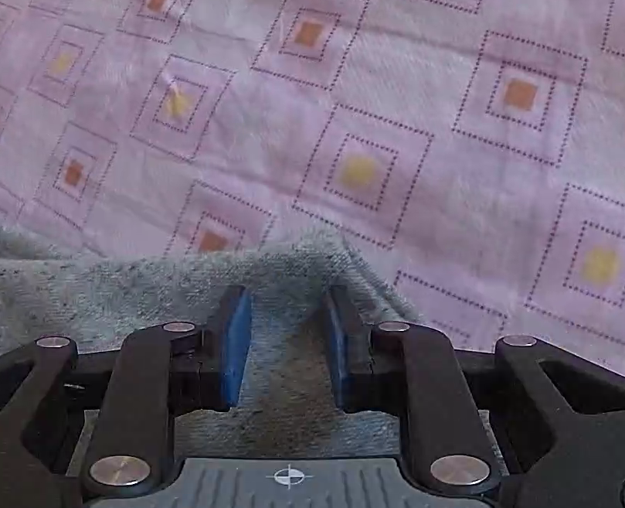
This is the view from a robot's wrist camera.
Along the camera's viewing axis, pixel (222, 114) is 0.218 metres out.
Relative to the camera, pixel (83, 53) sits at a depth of 0.255 metres.
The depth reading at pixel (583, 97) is 0.171 metres.
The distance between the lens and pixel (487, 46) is 0.186 metres.
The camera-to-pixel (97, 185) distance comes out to 0.234 metres.
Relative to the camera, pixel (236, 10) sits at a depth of 0.227 metres.
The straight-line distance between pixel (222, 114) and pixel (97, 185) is 0.065 metres.
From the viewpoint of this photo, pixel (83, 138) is 0.242 metres away.
